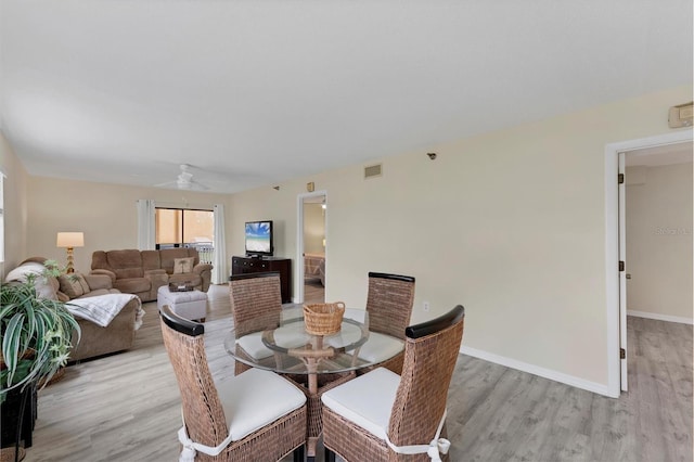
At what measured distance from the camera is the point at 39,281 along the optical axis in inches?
109

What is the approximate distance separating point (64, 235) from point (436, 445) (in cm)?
637

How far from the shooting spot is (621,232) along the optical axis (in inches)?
93.9

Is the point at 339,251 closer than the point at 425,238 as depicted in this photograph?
No

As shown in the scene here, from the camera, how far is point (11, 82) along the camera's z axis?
2.00 meters

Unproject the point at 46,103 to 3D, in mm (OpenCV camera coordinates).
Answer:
(-2349, -994, 2324)

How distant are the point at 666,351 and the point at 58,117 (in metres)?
6.34

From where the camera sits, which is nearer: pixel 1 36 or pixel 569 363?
pixel 1 36

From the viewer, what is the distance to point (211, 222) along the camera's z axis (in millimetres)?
7891

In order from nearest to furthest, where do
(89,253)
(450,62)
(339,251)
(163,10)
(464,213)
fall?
1. (163,10)
2. (450,62)
3. (464,213)
4. (339,251)
5. (89,253)

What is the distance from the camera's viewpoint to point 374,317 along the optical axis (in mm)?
2475

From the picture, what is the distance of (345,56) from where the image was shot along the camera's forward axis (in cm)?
174

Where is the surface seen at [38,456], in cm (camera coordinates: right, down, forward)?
(-176, 128, 170)

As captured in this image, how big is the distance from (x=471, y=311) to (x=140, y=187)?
7030 mm

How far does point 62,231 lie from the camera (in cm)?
571

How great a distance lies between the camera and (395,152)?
377cm

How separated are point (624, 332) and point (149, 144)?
4964 mm

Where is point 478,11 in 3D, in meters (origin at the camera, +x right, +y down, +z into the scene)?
(0.61, -1.02, 1.39)

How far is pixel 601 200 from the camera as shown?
2400 millimetres

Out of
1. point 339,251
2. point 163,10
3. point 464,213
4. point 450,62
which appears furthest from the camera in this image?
point 339,251

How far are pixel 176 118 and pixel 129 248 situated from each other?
5.18 m

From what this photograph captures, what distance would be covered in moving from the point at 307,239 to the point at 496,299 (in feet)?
21.0

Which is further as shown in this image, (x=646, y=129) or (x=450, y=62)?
(x=646, y=129)
